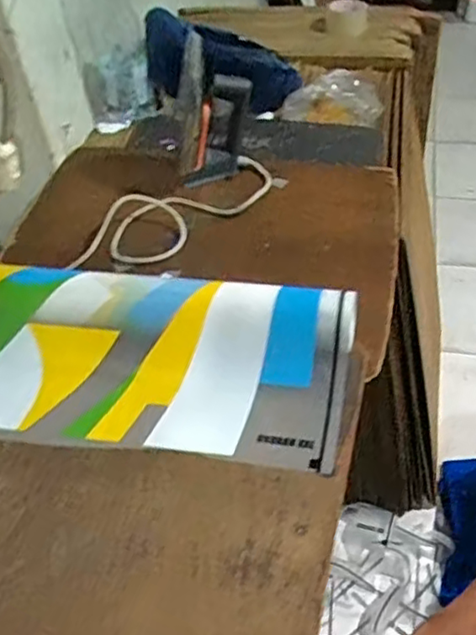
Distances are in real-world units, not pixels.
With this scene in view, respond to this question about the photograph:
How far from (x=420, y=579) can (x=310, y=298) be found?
0.876 m

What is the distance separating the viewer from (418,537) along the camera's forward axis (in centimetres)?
142.6

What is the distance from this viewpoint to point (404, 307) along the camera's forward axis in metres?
1.091

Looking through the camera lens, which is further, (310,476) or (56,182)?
(56,182)

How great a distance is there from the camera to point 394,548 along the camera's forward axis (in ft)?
4.599

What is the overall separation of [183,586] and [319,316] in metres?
0.343

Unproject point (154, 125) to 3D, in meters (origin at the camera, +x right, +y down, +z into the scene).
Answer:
(-0.153, -0.358, 1.266)

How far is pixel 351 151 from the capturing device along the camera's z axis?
3.988 feet

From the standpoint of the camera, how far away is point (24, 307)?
848 mm

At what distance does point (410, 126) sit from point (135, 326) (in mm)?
1054

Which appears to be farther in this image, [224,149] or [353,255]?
[224,149]

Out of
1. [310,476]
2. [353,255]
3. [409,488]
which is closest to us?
[310,476]

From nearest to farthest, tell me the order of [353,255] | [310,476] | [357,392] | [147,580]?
1. [147,580]
2. [310,476]
3. [357,392]
4. [353,255]

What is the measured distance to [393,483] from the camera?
1.421m

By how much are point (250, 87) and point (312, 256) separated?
261 millimetres

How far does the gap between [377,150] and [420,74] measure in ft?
1.790

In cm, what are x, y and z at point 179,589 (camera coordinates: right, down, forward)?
(-5.3, 25.1, 59.2)

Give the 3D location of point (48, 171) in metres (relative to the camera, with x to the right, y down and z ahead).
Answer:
(-0.315, -0.244, 1.150)

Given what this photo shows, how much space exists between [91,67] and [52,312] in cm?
57.1

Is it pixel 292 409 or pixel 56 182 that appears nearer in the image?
pixel 292 409

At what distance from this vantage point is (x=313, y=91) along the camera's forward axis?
1203 millimetres

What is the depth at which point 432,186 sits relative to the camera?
250.2 cm

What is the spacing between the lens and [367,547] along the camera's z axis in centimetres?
141.0
